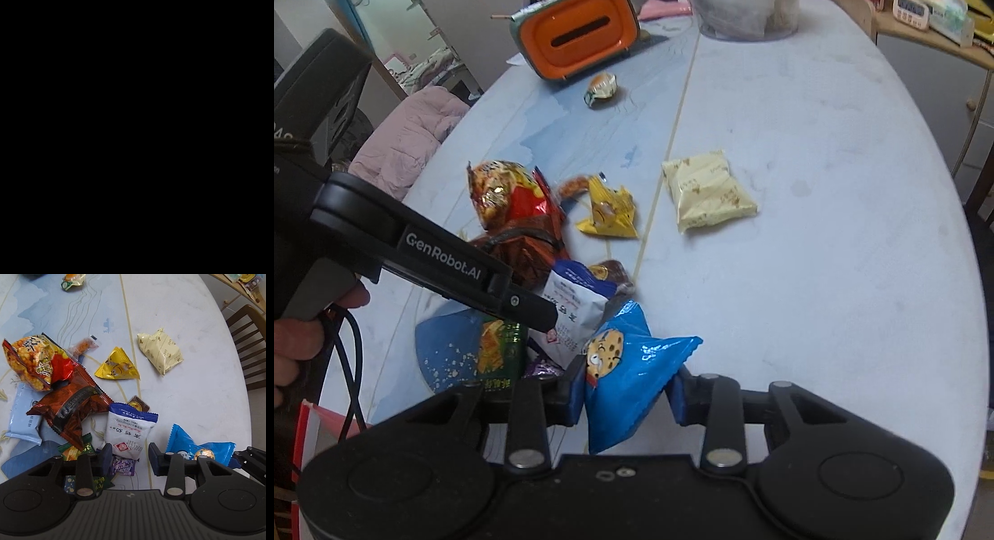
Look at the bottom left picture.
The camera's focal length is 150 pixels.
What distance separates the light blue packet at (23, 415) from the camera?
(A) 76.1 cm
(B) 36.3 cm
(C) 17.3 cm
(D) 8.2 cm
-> C
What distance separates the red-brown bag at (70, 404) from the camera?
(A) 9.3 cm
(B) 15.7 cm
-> B
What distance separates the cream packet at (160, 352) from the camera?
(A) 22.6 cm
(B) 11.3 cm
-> A
